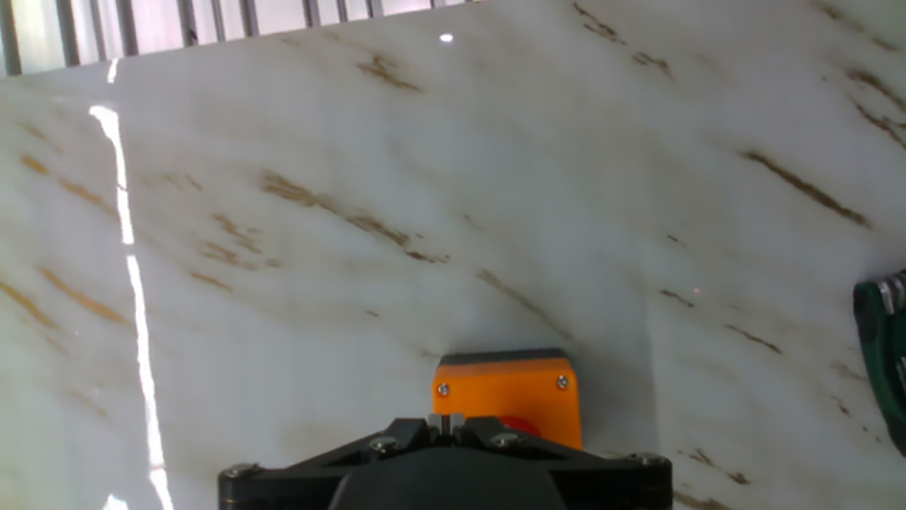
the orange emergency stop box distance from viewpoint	0.33 m.
